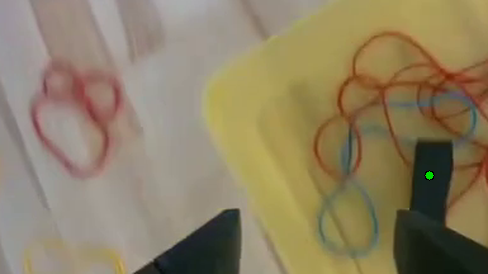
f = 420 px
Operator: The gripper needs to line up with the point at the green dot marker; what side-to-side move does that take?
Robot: 67 mm to the right
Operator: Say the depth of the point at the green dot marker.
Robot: 226 mm
